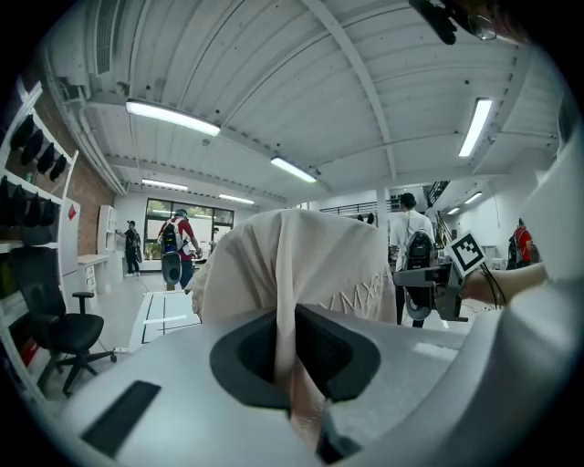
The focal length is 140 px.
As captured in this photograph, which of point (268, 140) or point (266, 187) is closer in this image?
point (268, 140)

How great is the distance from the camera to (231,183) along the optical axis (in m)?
3.783

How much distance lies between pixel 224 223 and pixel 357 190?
4704 millimetres

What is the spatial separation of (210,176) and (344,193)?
388.2cm

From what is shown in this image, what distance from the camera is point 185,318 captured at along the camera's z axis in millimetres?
461

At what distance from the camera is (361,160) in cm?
261.1

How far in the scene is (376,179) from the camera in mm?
3219

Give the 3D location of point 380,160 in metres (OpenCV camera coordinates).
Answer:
(1.928, -1.598, 2.494)

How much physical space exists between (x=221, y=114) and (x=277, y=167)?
1748mm

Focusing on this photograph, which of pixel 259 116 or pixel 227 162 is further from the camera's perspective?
pixel 227 162

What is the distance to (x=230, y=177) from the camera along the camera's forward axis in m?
3.455

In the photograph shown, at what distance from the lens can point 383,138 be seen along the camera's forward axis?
161.3cm

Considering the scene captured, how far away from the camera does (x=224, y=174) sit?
327.1 cm

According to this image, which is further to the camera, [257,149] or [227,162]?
[227,162]

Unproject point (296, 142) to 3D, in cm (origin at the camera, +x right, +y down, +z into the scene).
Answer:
(8.4, -164.0, 220.3)

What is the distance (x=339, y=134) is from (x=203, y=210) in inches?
191.34

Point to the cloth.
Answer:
(289, 301)

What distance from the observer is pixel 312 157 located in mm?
2645
